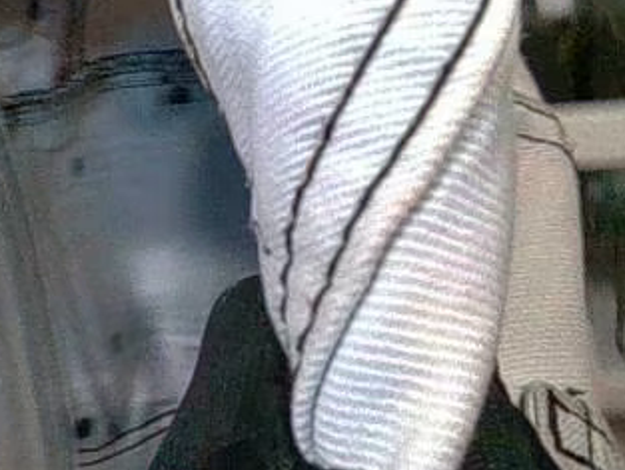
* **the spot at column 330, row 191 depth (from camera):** 6 centimeters
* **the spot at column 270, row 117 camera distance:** 6 centimeters
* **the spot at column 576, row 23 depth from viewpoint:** 78 centimeters
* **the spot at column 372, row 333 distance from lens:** 6 centimeters
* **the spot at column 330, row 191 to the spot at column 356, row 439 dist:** 2 centimeters
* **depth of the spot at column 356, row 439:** 6 centimeters
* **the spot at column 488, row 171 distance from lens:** 6 centimeters
